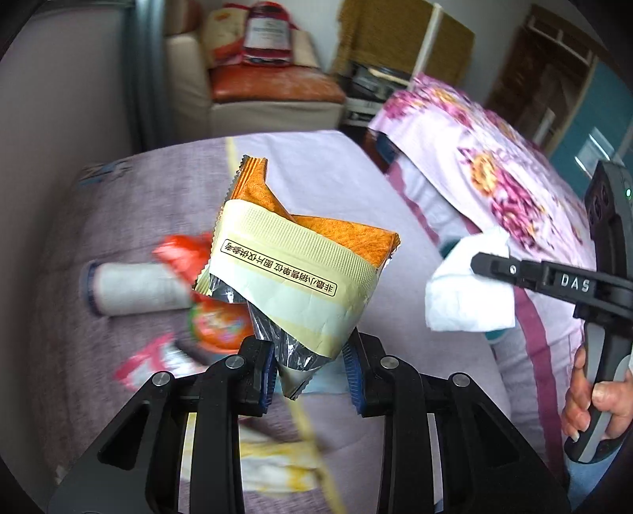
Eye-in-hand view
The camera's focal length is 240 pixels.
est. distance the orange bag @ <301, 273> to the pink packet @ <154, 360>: 15 cm
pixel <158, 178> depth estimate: 30 cm
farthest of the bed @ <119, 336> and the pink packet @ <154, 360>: the bed
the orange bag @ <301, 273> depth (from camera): 8 cm
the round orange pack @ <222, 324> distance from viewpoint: 18 cm
